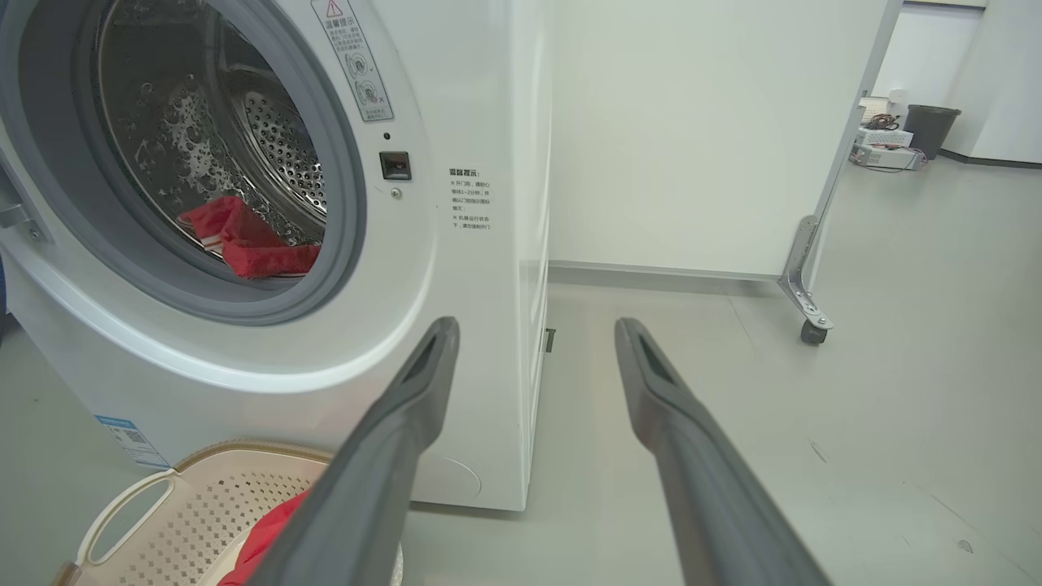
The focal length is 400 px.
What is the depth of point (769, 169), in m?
0.839
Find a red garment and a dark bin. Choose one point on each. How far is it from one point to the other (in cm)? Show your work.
Red garment: at (245, 245), depth ≈ 45.0 cm
Dark bin: at (931, 130), depth ≈ 243.4 cm
Difference across the image ≈ 322.1 cm
Depth difference = 243.4 - 45.0 = 198.4 cm
Straight-line distance = √(difference across the image² + depth difference²) = √(322.1² + 198.4²) = 378.3 cm
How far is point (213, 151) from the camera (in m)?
0.581
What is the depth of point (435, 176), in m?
0.288
